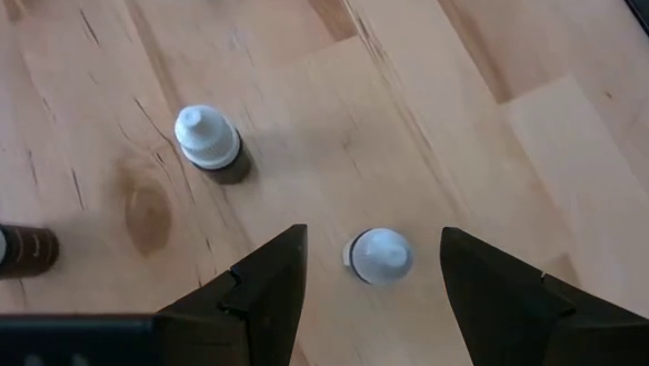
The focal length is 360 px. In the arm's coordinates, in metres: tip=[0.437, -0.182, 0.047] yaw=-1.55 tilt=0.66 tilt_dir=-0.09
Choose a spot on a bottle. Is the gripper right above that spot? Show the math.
Bottle: at (23, 246)
Where the gripper would land: (381, 245)
Gap right in the image: about -0.115 m
Gap up in the image: about 0.000 m
Image right, in the arm's axes = (cos(yaw), sin(yaw)) = (cos(-1.55), sin(-1.55)) = (0.021, -1.000)
Image up, in the arm's axes = (-sin(yaw), cos(yaw)) = (1.000, 0.021)
Move = gap right * image right + gap up * image up = -0.115 * (0.021, -1.000) + 0.000 * (1.000, 0.021) = (-0.002, 0.115) m
New position = tip + move = (0.437, -0.182) + (-0.002, 0.115) = (0.435, -0.067) m
Distance to move = sqrt((-0.002)^2 + 0.115^2) = 0.115 m
Lined up (within 0.02 m)? 0.115 >= 0.02, so no
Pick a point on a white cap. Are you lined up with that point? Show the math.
White cap: at (206, 134)
Where the gripper would land: (381, 245)
Gap right in the image: about -0.052 m
Gap up in the image: about 0.030 m
Image right, in the arm's axes = (cos(yaw), sin(yaw)) = (cos(-1.55), sin(-1.55)) = (0.021, -1.000)
Image up, in the arm's axes = (-sin(yaw), cos(yaw)) = (1.000, 0.021)
Move = gap right * image right + gap up * image up = -0.052 * (0.021, -1.000) + 0.030 * (1.000, 0.021) = (0.029, 0.053) m
New position = tip + move = (0.437, -0.182) + (0.029, 0.053) = (0.466, -0.129) m
Distance to move = sqrt(0.029^2 + 0.053^2) = 0.060 m
Lined up (within 0.02 m)? 0.060 >= 0.02, so no
